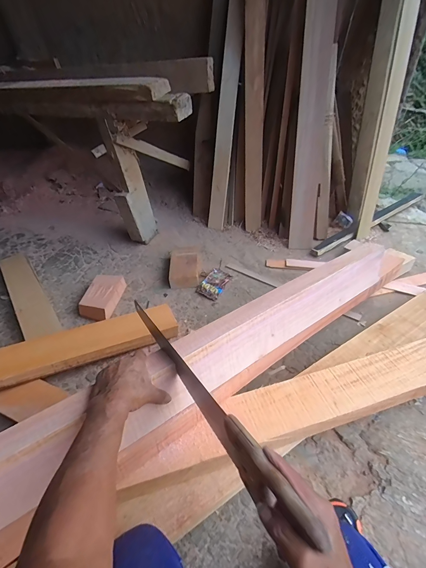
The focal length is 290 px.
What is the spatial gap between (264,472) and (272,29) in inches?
60.74

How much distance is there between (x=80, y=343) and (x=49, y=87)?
960 millimetres

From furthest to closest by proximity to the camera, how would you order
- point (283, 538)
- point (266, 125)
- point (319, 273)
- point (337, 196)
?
point (337, 196), point (266, 125), point (319, 273), point (283, 538)

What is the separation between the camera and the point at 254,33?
117.5 cm

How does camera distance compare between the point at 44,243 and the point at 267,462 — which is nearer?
the point at 267,462

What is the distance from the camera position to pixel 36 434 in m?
0.448

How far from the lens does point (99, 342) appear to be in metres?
0.963

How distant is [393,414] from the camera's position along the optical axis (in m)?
0.820

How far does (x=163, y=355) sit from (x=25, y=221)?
1614 millimetres

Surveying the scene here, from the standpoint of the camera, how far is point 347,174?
1.437 meters

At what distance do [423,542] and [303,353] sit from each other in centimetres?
50.6

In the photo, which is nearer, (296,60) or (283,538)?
(283,538)

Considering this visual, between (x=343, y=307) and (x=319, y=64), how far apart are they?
940 millimetres

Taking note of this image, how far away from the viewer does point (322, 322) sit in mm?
877

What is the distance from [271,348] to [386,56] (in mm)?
1250

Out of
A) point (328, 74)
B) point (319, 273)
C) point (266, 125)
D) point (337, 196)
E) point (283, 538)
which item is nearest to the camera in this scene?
point (283, 538)

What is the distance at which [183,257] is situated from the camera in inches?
51.27

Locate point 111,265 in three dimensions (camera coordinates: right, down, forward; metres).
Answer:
(-0.495, -0.091, 1.419)

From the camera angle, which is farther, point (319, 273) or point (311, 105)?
point (311, 105)

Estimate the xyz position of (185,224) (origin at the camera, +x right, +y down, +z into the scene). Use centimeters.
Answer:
(-15.2, -32.7, 160.6)

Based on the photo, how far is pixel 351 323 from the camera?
3.486 feet

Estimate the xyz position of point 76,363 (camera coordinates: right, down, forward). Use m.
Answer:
(-0.437, 0.254, 0.937)

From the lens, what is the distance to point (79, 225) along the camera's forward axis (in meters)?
1.685
